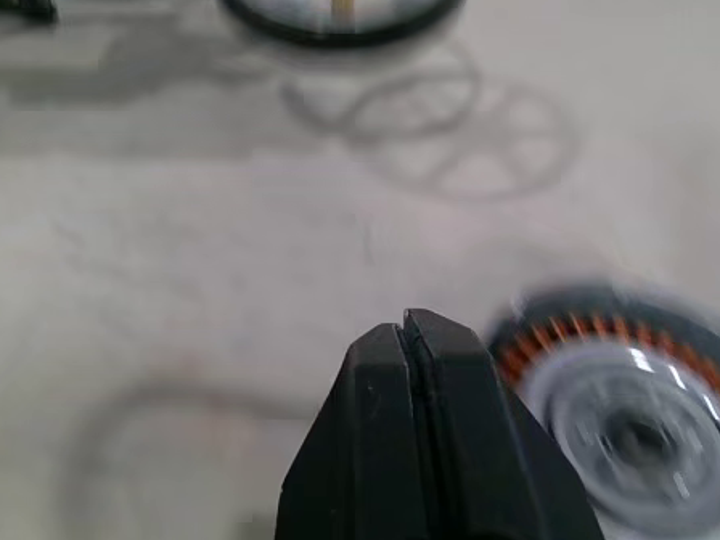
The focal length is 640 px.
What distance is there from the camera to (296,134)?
0.814ft

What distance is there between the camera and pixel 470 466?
0.204ft

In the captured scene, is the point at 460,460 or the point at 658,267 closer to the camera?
the point at 460,460

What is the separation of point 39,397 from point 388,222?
12.2 cm

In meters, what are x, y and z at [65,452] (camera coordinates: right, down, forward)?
(-0.075, 0.047, 0.159)

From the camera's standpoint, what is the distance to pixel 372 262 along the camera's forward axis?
0.21m

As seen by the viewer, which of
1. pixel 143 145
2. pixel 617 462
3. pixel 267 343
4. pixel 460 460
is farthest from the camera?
pixel 143 145

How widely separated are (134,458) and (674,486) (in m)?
0.13

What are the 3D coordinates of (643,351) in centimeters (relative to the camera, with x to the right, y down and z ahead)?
(7.5, 2.2, 16.9)

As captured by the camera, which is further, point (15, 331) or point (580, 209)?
point (580, 209)

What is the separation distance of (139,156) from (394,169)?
0.309ft

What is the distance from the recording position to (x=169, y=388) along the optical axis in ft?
0.57

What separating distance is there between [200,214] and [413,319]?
0.14m

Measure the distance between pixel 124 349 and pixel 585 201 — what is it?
0.17 m

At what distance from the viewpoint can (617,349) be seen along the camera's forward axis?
0.555ft

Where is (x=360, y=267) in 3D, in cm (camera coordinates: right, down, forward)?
(0.0, -0.1, 20.9)

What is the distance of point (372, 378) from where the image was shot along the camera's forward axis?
0.07m

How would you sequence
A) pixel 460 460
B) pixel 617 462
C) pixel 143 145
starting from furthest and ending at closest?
pixel 143 145 > pixel 617 462 > pixel 460 460

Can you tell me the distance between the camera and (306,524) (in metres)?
0.06

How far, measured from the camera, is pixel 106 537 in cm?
14.7

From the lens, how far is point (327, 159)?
0.24 metres

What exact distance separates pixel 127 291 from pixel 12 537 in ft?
0.25
